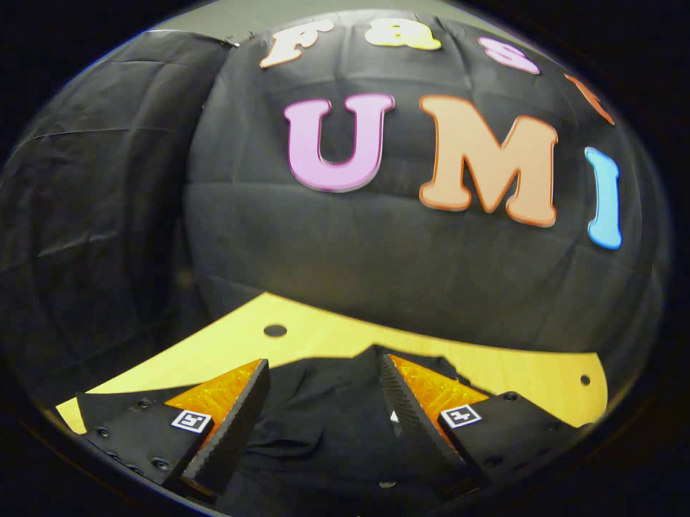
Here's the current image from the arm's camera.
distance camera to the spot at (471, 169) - 17.2 inches
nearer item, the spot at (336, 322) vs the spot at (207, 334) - The spot at (207, 334)
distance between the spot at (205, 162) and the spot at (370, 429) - 36.6 inches
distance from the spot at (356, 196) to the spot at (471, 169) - 11.2 inches
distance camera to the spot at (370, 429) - 10.4 inches
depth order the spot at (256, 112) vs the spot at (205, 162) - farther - The spot at (205, 162)
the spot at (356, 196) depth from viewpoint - 21.9 inches
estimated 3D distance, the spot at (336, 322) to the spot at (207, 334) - 12.7 inches
